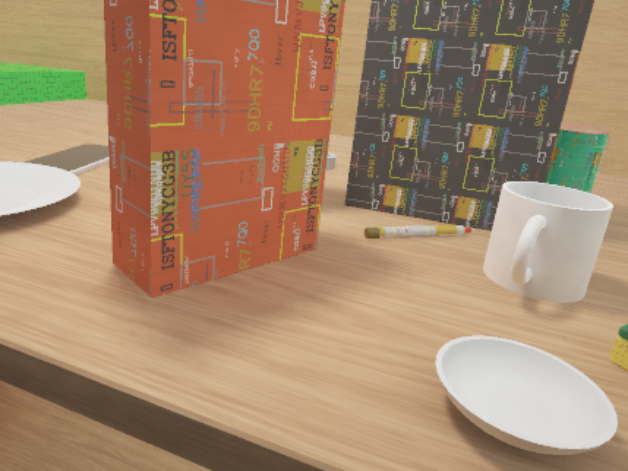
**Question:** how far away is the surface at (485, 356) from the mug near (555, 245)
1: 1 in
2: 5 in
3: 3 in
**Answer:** 2

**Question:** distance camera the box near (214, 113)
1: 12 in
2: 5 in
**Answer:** 1

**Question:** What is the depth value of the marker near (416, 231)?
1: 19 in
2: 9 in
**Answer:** 1

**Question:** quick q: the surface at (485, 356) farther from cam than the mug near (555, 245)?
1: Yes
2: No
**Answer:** 2

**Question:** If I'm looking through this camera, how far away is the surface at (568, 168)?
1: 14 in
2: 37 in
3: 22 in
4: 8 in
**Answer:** 3

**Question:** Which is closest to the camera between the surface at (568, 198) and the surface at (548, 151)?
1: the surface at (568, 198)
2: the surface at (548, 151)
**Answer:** 1

